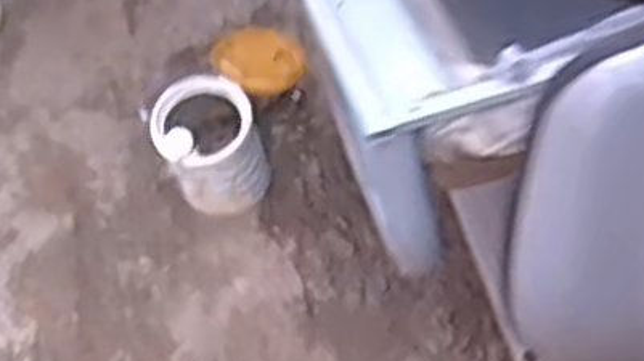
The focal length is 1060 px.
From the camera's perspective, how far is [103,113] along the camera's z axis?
1.602m

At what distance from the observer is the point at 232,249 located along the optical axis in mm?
1488

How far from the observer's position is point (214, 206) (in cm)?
148.8

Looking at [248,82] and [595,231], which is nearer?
[595,231]

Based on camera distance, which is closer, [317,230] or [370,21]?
[370,21]

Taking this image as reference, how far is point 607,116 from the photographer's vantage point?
0.656m

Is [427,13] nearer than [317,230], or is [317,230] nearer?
[427,13]

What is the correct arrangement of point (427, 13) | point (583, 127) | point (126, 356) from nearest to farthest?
point (583, 127) < point (427, 13) < point (126, 356)

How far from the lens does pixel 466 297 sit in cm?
141.0

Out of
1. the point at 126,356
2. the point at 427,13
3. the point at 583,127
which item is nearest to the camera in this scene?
the point at 583,127

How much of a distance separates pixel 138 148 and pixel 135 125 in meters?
0.041

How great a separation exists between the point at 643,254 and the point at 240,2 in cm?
115.5

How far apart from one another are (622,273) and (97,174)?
98.5 centimetres

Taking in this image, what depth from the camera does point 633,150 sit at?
26.15 inches

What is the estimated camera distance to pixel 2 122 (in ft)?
5.248

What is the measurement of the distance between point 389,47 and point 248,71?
0.635 m

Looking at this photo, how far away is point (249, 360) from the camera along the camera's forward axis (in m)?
1.423

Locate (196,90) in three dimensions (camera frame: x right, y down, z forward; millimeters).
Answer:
(-160, -117, 1414)

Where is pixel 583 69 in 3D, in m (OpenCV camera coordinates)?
(0.162, -0.069, 0.647)

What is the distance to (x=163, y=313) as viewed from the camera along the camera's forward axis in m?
1.461

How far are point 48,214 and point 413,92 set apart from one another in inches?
34.08

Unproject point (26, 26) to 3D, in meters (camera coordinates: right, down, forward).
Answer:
(-0.440, -0.232, 1.677)

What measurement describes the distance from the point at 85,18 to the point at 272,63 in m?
0.365
